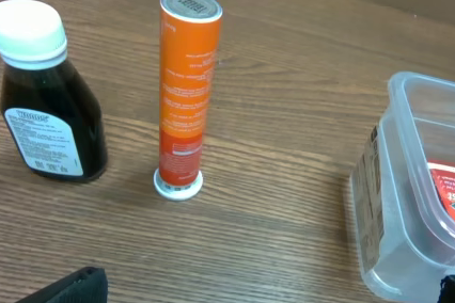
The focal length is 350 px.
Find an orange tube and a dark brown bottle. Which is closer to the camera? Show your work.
Orange tube: pixel (190, 11), depth ≈ 15.1 cm
Dark brown bottle: pixel (50, 110), depth ≈ 18.3 cm
Compare the depths: 15.1 < 18.3
Answer: orange tube
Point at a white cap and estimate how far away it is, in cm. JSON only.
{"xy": [25, 25], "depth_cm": 15.6}
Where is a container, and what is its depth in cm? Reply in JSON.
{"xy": [452, 122], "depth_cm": 25.5}
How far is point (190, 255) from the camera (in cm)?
22.1
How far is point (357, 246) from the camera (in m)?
0.26
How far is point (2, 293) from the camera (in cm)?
18.3
